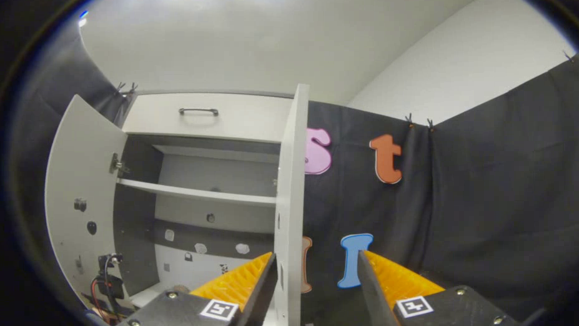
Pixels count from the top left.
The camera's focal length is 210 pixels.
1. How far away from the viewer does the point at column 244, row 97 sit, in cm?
50.9 cm
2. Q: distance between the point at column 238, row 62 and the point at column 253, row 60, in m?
0.184 m
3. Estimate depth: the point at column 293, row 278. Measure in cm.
16.7 cm
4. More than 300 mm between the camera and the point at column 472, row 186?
yes
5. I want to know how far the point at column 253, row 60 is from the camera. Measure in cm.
203.3 cm
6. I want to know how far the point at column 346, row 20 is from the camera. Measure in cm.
140.4 cm
